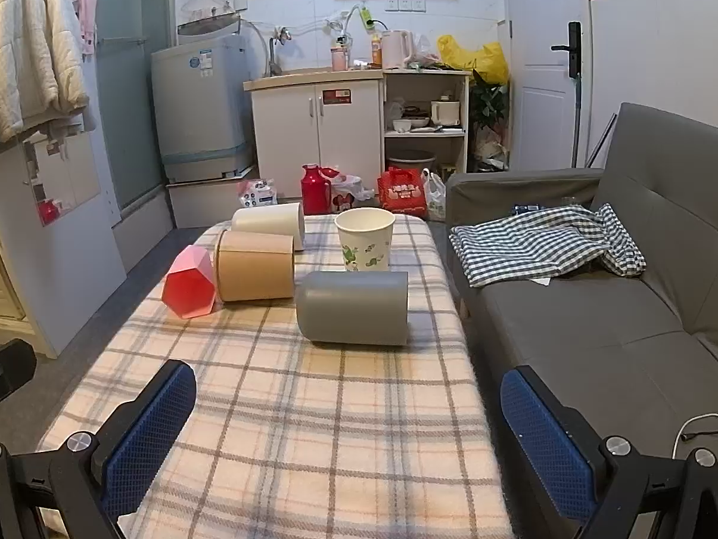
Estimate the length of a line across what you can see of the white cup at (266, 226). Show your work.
Physical size ≈ 10.9 cm
Opposite edges: (230, 226), (304, 226)
Size in pixels = 304 − 230 = 74 px
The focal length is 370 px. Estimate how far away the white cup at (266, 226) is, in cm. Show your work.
Depth = focal length × physical size / size in pixels = 370 × 10.9 / 74 = 54.5 cm
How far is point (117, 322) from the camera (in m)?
1.238
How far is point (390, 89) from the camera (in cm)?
199.9
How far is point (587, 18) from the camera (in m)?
0.993
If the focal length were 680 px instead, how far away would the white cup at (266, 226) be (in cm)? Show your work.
Depth = focal length × physical size / size in pixels = 680 × 10.9 / 74 = 100.2 cm
